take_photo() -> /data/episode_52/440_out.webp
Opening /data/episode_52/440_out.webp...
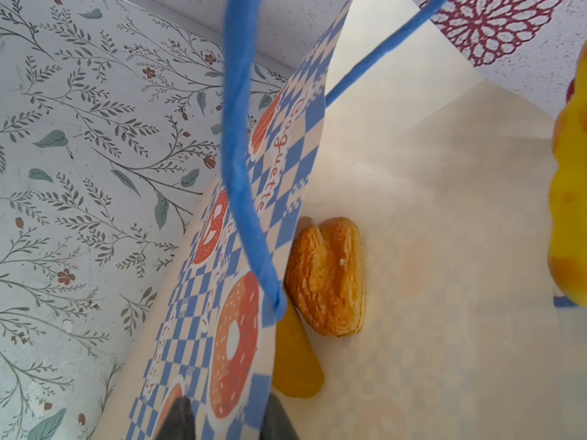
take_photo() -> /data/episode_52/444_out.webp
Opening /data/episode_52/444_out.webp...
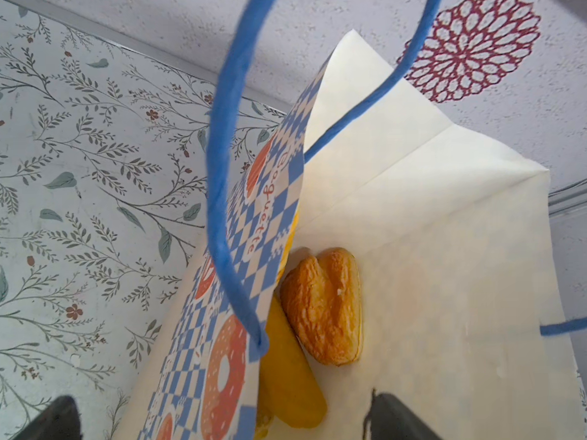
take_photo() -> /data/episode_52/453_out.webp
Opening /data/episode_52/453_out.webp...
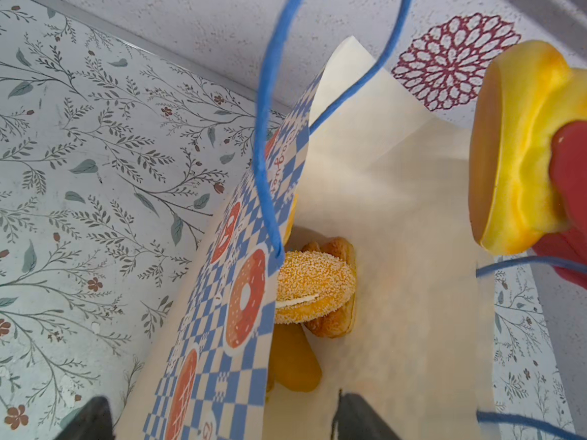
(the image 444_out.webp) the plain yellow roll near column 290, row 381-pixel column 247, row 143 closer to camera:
plain yellow roll near column 290, row 381
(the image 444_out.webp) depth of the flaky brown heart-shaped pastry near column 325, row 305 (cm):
33.0
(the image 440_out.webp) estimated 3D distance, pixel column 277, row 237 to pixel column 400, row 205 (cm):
21.1
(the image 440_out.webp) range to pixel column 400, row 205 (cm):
30.3
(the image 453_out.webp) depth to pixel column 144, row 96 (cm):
45.0
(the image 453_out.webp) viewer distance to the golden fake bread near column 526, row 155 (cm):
16.6
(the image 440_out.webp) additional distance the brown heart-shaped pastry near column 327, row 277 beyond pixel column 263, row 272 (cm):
21.7
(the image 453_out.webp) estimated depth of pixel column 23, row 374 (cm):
27.4
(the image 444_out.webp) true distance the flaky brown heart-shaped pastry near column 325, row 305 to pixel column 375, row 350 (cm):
5.7
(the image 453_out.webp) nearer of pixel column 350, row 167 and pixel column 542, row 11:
pixel column 350, row 167
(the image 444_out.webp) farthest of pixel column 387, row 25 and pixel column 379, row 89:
pixel column 387, row 25
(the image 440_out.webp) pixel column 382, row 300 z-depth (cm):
28.6
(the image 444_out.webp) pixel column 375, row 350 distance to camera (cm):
29.5
